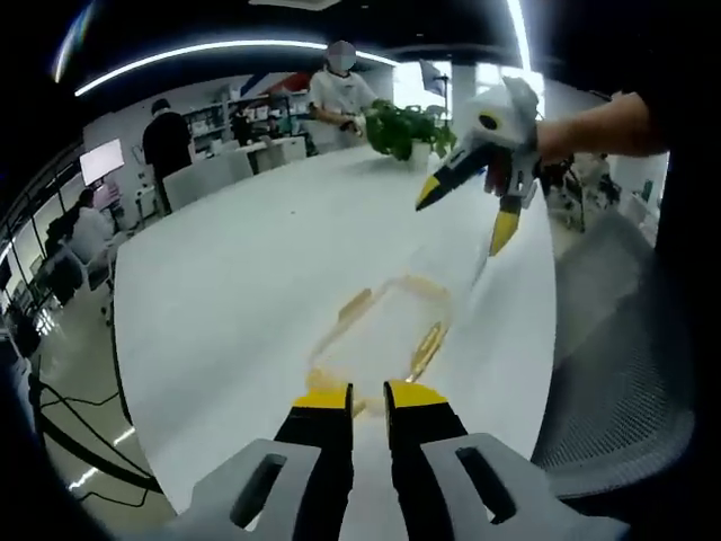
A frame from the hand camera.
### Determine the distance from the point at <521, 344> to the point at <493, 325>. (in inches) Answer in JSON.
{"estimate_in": 1.8}

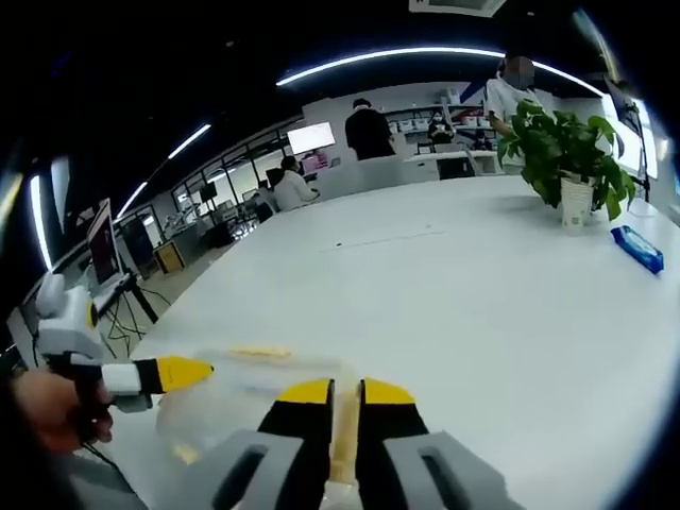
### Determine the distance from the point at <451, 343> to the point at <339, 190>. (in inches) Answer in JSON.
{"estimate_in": 39.5}

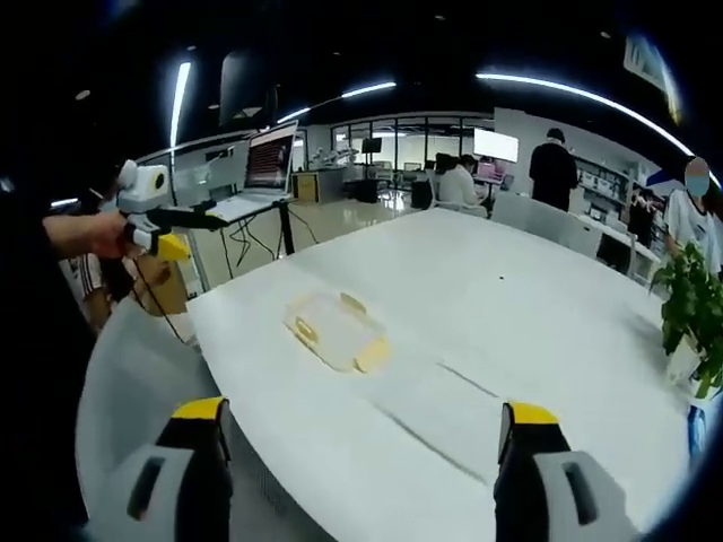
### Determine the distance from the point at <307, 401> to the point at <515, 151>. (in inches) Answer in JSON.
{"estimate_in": 128.4}

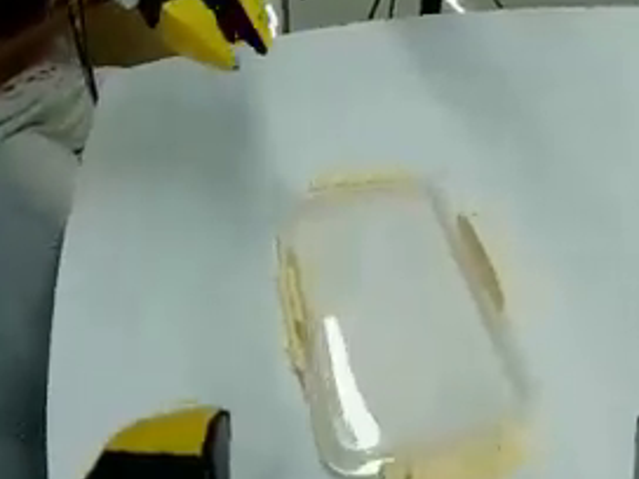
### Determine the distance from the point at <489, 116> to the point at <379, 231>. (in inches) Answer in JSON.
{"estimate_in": 5.8}

